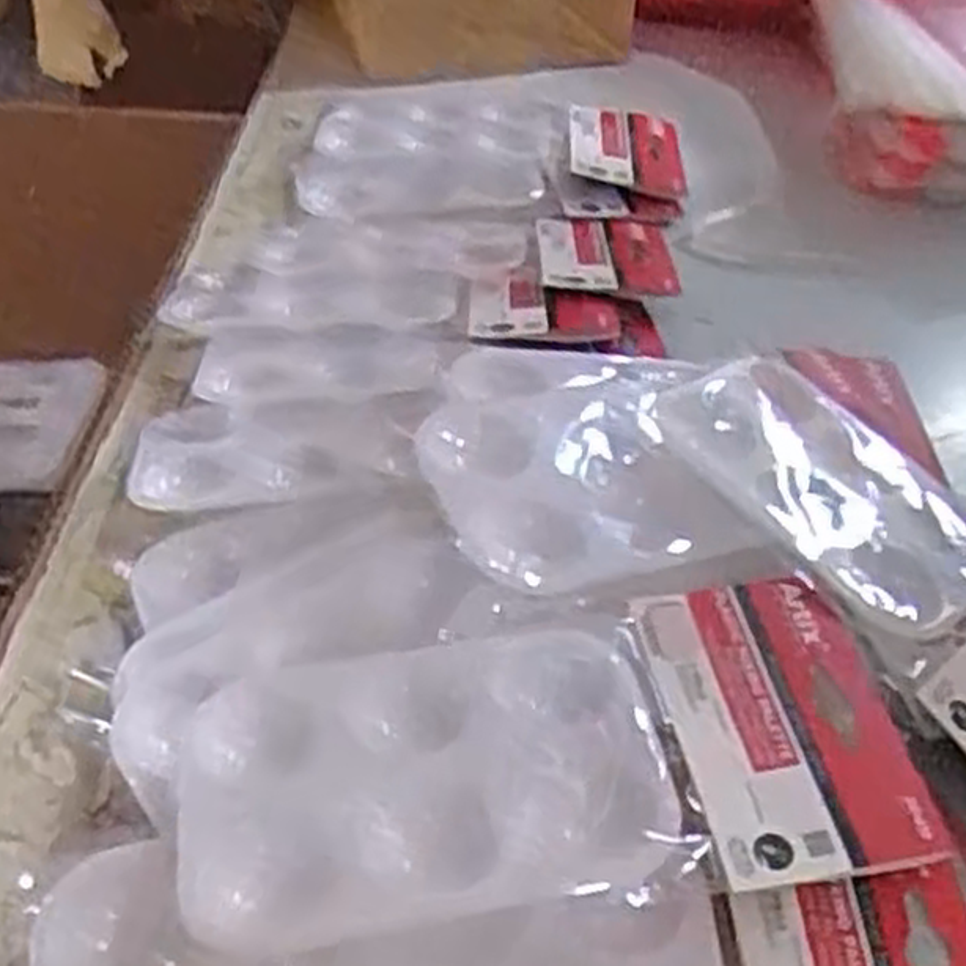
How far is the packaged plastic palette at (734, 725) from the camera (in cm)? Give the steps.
Edges: (181, 818), (893, 720)
Actual size: about 19.9 cm
Size in pixels = sqrt((893 - 181)^2 + (818 - 720)^2) = 719 px
Focal length: about 1250 px
Depth = focal length * actual size / size in pixels = 1250 * 19.9 / 719 = 34.6 cm
